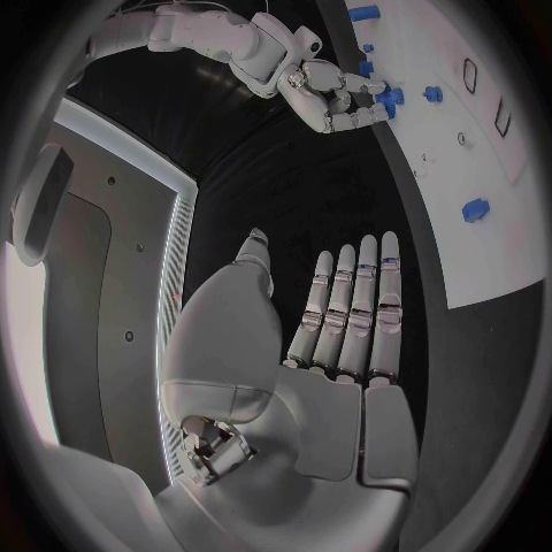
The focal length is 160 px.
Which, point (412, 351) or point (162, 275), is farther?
point (162, 275)

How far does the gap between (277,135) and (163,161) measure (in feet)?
4.056

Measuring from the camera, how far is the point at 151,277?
43.50 inches

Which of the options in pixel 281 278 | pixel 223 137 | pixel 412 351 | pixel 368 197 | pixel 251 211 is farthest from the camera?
pixel 223 137

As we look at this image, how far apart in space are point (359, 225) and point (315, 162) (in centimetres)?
37.8

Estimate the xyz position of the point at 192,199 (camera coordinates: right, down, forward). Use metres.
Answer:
(-0.964, -0.691, 1.509)

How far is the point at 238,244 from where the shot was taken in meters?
0.946

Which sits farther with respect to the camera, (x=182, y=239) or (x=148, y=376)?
(x=182, y=239)

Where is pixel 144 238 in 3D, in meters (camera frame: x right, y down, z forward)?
(-1.196, -0.269, 1.063)

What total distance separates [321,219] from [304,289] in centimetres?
26.2

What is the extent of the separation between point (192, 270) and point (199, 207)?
545 mm

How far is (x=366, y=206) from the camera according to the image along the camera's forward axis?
555 millimetres

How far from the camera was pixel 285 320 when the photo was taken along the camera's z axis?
26.73 inches

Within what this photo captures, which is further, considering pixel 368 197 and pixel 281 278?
pixel 281 278

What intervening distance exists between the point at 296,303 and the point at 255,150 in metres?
0.984

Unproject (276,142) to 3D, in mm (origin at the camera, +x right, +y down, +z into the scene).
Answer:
(-14, -748, 929)

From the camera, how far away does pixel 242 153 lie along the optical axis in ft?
3.764

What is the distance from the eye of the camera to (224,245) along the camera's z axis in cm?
103.1

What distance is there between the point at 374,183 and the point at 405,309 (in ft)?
1.407

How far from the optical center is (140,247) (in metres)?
1.033

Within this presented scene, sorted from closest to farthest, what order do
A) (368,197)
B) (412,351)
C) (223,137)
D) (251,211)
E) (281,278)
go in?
(412,351), (368,197), (281,278), (251,211), (223,137)

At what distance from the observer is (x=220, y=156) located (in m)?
1.357

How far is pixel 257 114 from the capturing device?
1021 millimetres
